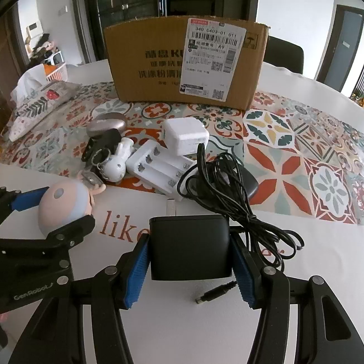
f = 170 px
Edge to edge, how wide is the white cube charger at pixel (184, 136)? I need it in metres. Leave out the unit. 0.050
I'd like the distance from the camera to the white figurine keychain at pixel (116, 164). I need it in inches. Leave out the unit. 6.4
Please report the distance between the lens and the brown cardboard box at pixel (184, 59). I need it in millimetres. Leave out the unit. 186
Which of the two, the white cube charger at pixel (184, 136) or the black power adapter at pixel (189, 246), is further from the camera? white cube charger
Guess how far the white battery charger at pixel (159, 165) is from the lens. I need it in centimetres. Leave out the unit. 18.7
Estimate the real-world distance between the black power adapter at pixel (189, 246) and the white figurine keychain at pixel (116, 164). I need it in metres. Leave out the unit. 0.115
